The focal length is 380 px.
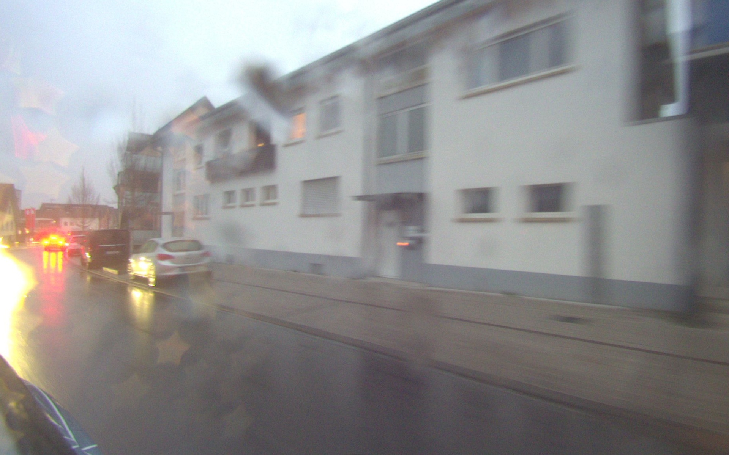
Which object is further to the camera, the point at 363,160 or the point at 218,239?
the point at 218,239

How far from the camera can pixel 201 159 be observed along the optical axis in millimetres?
21706

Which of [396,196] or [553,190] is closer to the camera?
[553,190]

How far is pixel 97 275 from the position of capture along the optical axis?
15.3m

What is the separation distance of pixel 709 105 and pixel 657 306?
3.34 metres

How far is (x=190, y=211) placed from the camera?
2158 centimetres

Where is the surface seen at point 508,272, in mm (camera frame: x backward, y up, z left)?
(-8741, -1032, -3468)

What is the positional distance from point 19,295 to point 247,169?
9.20m

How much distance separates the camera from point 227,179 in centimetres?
1848

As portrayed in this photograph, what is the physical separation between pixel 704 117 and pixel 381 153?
7692 mm

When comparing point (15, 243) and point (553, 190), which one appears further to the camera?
point (15, 243)

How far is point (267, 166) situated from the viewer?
15.7 meters

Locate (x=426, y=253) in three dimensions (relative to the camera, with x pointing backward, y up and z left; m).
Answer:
(-10.49, -0.74, -1.86)

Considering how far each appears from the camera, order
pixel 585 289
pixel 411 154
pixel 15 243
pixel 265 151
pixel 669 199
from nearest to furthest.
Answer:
pixel 669 199 → pixel 585 289 → pixel 411 154 → pixel 265 151 → pixel 15 243

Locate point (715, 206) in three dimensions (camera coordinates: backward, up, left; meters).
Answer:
(-5.64, 0.29, -5.30)

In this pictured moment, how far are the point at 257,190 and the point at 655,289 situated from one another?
1395 centimetres

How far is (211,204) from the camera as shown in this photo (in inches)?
776

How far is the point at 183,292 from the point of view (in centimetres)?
1120

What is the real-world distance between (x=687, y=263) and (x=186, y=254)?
476 inches

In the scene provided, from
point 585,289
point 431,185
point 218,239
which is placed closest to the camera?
point 585,289

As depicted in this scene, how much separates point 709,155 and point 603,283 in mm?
2760

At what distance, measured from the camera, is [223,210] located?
1874 cm

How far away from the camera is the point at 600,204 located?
7.45 meters
